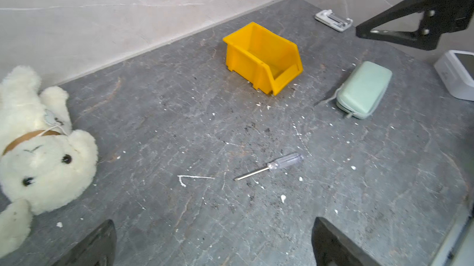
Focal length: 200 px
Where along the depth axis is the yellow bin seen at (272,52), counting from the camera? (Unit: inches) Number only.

20.7

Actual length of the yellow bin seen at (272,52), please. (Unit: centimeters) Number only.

19.1

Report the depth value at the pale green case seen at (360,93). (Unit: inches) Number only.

17.8

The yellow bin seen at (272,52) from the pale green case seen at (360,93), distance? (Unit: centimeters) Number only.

22.6

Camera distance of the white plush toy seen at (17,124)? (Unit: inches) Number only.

12.4

